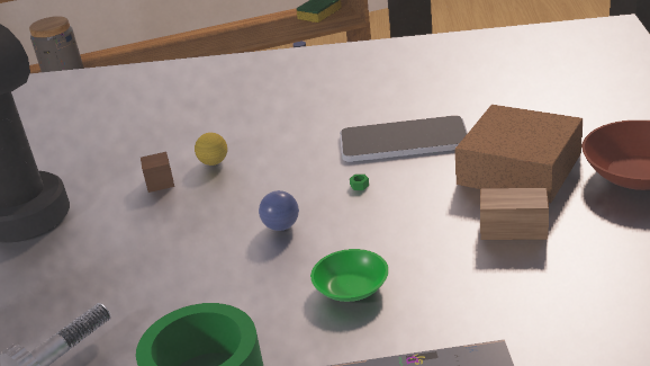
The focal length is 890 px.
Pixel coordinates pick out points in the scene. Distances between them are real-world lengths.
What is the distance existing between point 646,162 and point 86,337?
0.618 m

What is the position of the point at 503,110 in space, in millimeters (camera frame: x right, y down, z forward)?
(206, -83, 1019)

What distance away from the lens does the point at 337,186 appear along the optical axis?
1.012 metres

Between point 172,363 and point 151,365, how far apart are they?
60 millimetres

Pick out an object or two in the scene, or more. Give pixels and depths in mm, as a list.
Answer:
- ball (210,149): 1059 mm
- bolt (50,351): 781 mm
- bowl (642,153): 986 mm

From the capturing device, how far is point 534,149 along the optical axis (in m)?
0.940

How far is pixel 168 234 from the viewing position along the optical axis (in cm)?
96.8

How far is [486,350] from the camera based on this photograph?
0.734 metres

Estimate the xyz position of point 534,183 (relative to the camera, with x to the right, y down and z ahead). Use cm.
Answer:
(22.2, 0.0, 93.1)

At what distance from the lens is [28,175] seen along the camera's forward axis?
0.985 meters

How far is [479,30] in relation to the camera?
1.334 metres

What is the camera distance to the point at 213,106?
4.007 ft

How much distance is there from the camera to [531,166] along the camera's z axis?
3.025ft
